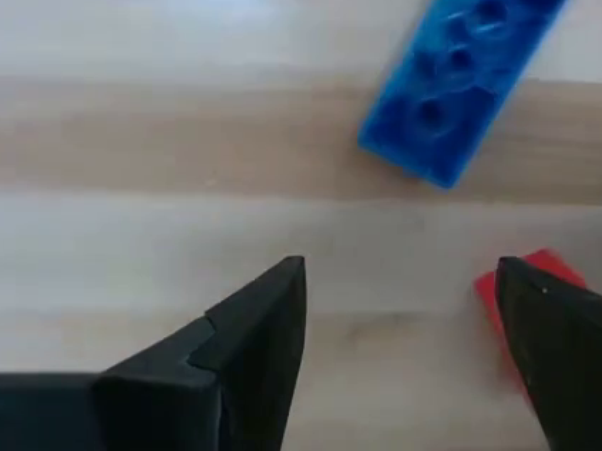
Q1. By how much should the gripper move forward to bring its tips level with the blue block at column 497, row 3 in cm? No need to be exact. Don't use digits.
A1. four centimetres

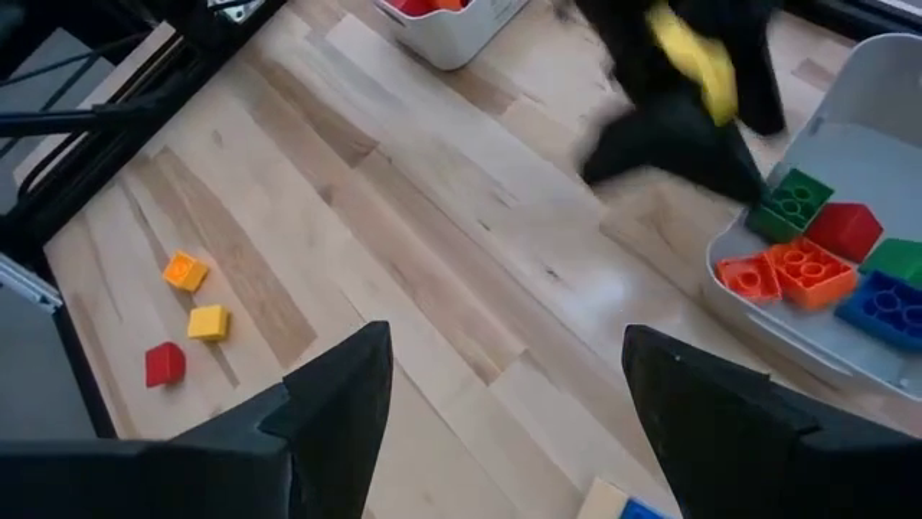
Q2. By how much should the gripper move forward to bring its tips level with the small blue block at column 882, row 309 in cm? No need to be exact. Don't use digits.
A2. seventeen centimetres

